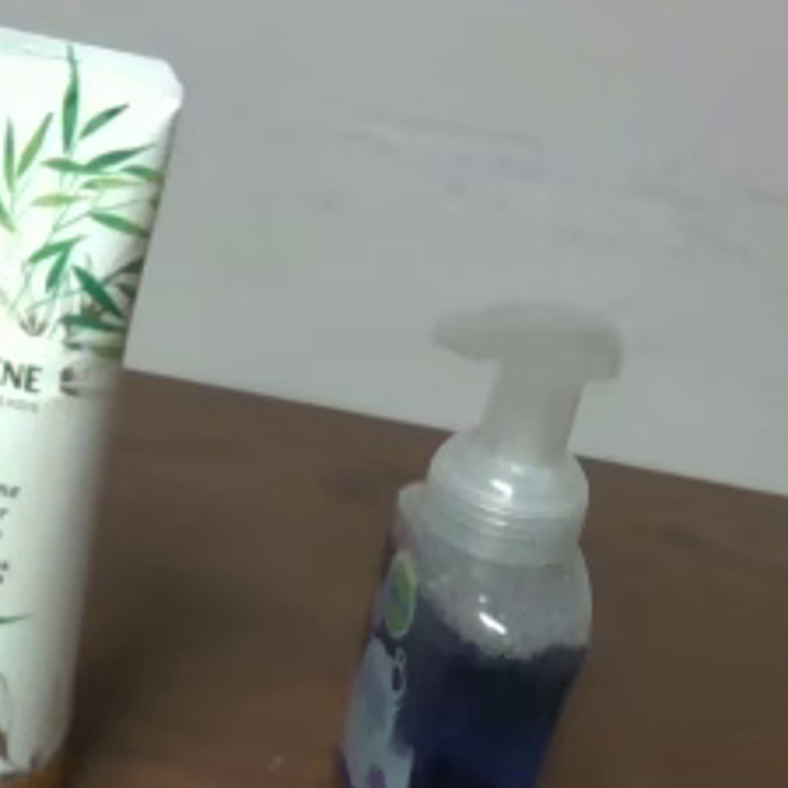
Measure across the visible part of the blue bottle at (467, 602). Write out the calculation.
True size ~ 5.7 cm
Opposite edges: (381, 582), (586, 631)
Apparent size = sqrt((586 - 381)**2 + (631 - 582)**2) = 211 px
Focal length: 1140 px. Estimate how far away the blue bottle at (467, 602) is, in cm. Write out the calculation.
Depth = focal length * true size / apparent size = 1140 * 5.7 / 211 = 30.8 cm
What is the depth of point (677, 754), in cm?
40.9
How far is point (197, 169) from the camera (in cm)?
56.2
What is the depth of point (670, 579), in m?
0.52
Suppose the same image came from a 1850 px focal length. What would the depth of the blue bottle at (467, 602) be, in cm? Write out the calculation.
Depth = focal length * true size / apparent size = 1850 * 5.7 / 211 = 50.0 cm
